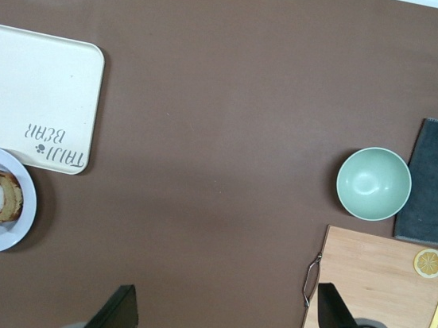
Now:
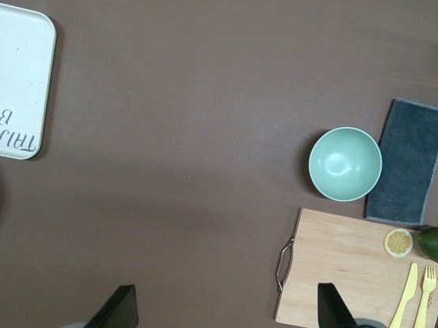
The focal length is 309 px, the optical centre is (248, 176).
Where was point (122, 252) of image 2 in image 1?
[158, 262]
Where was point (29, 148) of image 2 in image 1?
[78, 164]
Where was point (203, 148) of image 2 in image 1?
[235, 165]
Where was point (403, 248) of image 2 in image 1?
[434, 269]
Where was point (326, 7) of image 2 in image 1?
[355, 30]
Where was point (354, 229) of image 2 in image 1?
[382, 247]
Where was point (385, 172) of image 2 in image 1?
[416, 192]
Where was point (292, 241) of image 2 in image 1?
[319, 257]
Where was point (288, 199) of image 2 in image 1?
[316, 216]
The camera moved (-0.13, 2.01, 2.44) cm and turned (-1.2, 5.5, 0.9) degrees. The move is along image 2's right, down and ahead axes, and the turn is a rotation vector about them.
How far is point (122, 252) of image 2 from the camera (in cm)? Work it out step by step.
In image 1: (158, 262)
Lens distortion: small
Without the rotation = (158, 262) rotated by (1.2, -5.5, -0.9) degrees = (127, 259)
Parallax in y = 259 - 252 = 7 px, too small to triangulate
Depth by eye ≈ 59.3 cm
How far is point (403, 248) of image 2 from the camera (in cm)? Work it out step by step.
In image 1: (434, 269)
Lens distortion: small
Without the rotation = (434, 269) rotated by (1.2, -5.5, -0.9) degrees = (396, 255)
Parallax in x = 396 - 403 = -7 px, too small to triangulate
Depth by eye ≈ 60.5 cm
